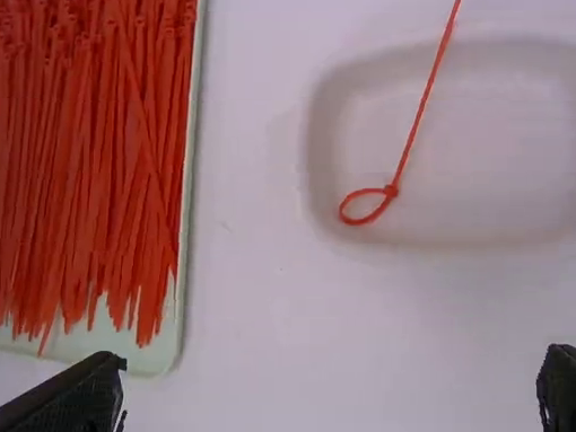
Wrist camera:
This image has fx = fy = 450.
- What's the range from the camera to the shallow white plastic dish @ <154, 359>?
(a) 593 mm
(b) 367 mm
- (b) 367 mm
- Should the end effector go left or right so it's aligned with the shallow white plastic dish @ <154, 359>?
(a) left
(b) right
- (a) left
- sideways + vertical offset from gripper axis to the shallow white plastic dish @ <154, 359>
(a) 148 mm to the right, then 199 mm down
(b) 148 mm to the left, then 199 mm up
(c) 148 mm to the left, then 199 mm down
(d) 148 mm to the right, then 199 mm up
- (c) 148 mm to the left, then 199 mm down
